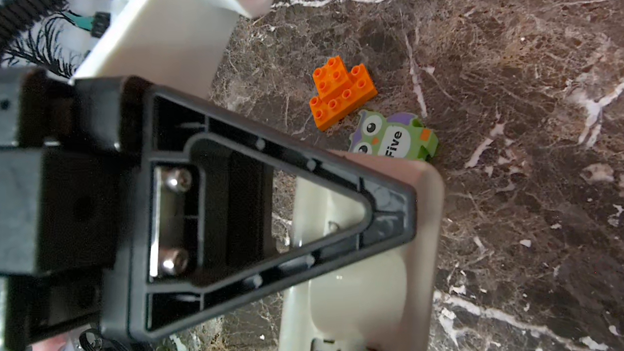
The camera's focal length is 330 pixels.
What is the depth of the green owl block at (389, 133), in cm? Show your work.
True size: about 6.8 cm
Edge pixels: (356, 129), (438, 139)
Size in pixels = sqrt((438 - 356)^2 + (139 - 129)^2) = 83 px
Depth = focal length * true size / size in pixels = 330 * 6.8 / 83 = 27.0 cm
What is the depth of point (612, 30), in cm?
22.7
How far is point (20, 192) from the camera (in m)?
0.074
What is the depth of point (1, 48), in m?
0.117
